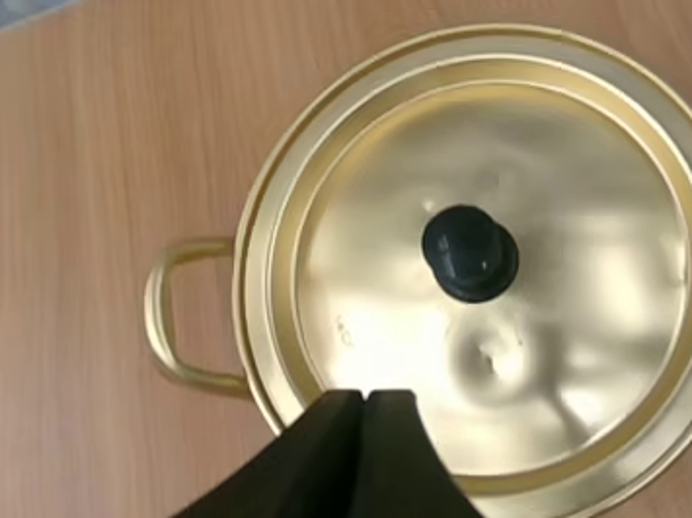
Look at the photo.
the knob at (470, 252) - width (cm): 2.6
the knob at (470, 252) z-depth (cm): 22.3
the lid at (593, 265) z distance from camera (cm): 24.3
